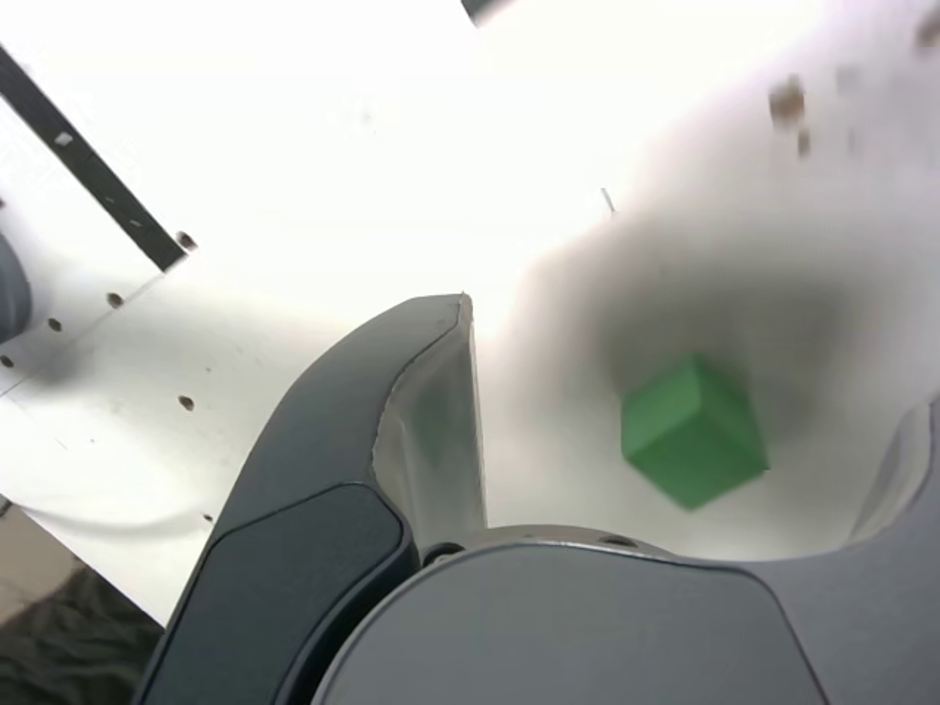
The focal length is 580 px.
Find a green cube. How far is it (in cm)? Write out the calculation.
Pixel: (691, 429)
Opposite edges: (655, 379), (727, 491)
Apparent size = sqrt((727 - 655)^2 + (491 - 379)^2) = 133 px
Real size: about 5.3 cm
Depth = focal length * real size / apparent size = 580 * 5.3 / 133 = 23.1 cm
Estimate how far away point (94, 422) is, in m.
0.354
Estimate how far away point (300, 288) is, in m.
0.268
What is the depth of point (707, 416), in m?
0.211
